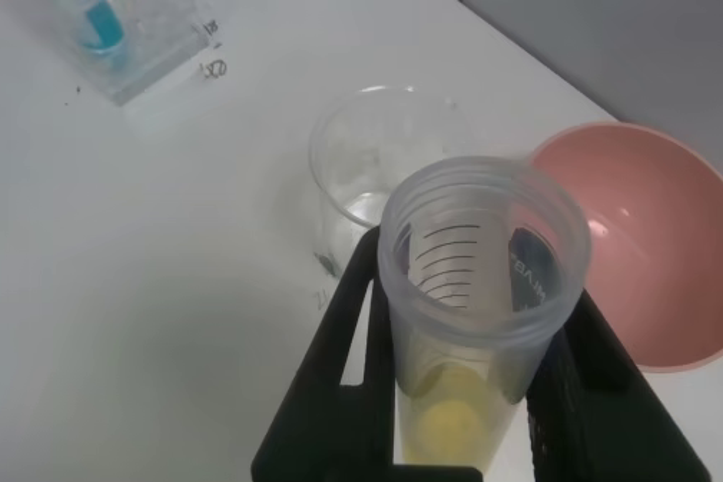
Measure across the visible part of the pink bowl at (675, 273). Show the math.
Actual size ≈ 14.5 cm
Opposite edges: (613, 123), (713, 357)
Apparent size = √((713 − 613)² + (357 − 123)²) = 254 px
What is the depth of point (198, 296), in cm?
28.4
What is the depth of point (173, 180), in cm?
30.7
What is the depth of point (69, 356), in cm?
26.3
